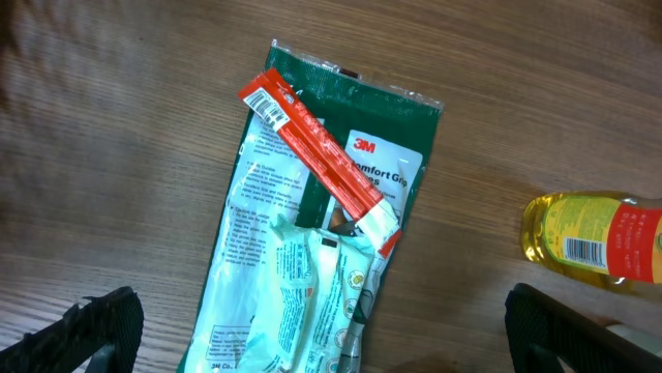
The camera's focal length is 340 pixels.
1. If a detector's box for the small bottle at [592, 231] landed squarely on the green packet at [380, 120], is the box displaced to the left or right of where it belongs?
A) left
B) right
A)
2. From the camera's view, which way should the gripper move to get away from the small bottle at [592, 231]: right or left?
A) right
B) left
B)
